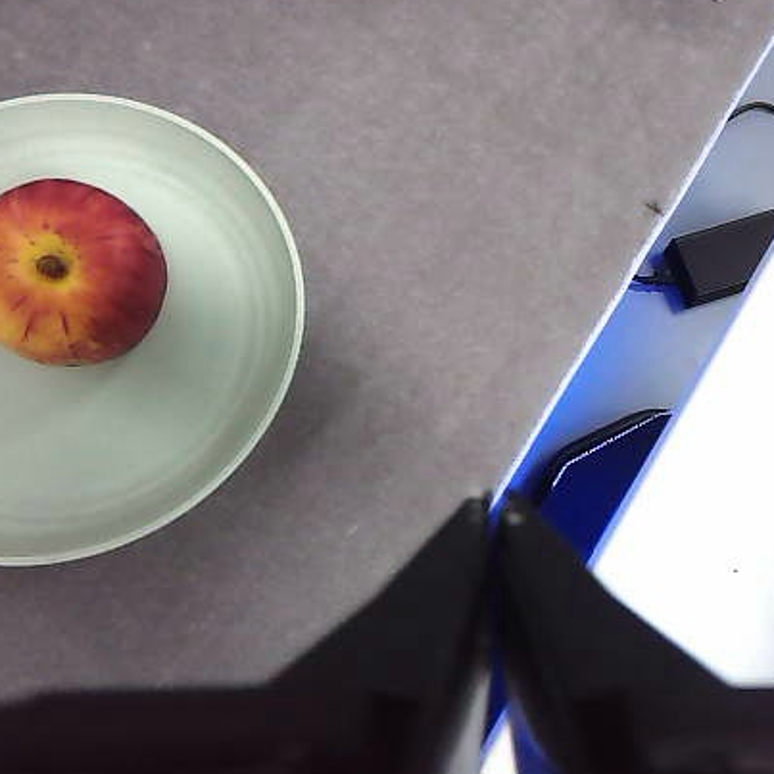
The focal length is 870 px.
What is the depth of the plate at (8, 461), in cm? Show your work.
Physical size ≈ 19.8 cm
Edges: (85, 95), (85, 556)
Size in pixels = 556 − 95 = 461 px
Distance = focal length × physical size / size in pixels = 870 × 19.8 / 461 = 37.4 cm
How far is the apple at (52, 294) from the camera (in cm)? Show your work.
Physical size ≈ 7.0 cm
Edges: (23, 353), (104, 192)
Size in pixels = √((104 − 23)² + (353 − 192)²) = 180 px
Distance = focal length × physical size / size in pixels = 870 × 7.0 / 180 = 33.8 cm
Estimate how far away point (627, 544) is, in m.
0.370
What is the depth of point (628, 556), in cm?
36.9
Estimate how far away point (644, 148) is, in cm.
42.7
